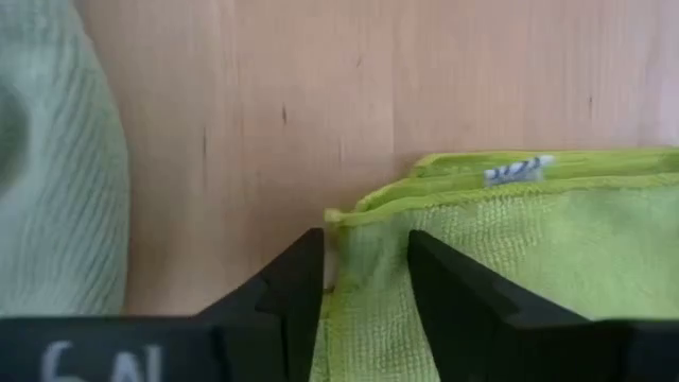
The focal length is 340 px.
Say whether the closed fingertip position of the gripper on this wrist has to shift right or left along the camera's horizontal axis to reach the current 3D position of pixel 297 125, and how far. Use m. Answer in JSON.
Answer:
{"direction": "left", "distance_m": 0.023}

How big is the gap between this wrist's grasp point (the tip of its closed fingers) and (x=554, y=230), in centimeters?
6.1

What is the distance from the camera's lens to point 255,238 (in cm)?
10.6

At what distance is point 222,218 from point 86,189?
3.5 centimetres

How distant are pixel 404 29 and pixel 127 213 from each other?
3.84 inches

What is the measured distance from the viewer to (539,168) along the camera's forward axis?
0.111m

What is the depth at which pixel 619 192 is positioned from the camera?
114 mm

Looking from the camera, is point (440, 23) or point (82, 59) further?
point (440, 23)

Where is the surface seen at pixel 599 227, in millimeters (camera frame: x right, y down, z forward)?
(90, 12, 116)

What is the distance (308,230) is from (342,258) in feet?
0.044

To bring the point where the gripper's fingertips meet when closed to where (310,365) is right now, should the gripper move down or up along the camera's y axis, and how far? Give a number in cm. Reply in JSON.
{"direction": "down", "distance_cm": 2.6}

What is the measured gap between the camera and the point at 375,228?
0.103 metres

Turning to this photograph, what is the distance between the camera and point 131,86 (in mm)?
96

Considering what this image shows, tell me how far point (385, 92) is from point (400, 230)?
0.140 feet

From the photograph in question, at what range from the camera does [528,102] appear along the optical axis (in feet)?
0.370

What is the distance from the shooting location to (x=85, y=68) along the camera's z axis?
0.258ft

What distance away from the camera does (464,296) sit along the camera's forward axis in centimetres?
7.1

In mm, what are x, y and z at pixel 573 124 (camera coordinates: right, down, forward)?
(80, -23, 116)

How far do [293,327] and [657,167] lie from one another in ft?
0.436

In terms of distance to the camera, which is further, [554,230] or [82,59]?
[554,230]

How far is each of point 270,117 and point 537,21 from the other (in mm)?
90

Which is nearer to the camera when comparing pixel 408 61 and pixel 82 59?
pixel 82 59

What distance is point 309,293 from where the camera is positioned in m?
0.082

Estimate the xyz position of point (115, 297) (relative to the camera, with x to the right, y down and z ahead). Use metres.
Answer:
(-0.062, 0.029, 0.096)

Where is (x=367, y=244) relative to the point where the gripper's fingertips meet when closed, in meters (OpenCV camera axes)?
(-0.002, -0.003, -0.006)
